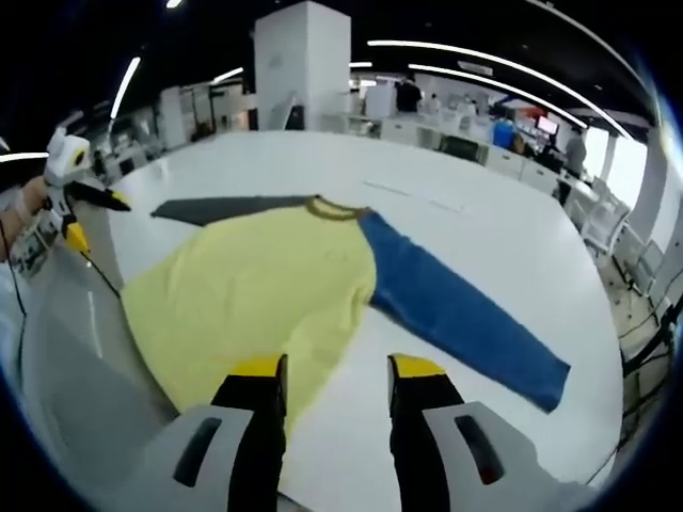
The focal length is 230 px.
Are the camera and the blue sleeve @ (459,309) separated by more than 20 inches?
no
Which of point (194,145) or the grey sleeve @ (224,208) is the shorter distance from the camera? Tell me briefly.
the grey sleeve @ (224,208)
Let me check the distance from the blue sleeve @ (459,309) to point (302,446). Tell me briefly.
Best guess: 9.4 inches.
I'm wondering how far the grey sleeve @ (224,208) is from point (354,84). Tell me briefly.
I get 240.3 inches.
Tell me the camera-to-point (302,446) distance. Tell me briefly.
It's 5.6 inches away.
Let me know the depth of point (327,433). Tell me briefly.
The camera is 6.1 inches from point (327,433).
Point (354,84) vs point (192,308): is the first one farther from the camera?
yes
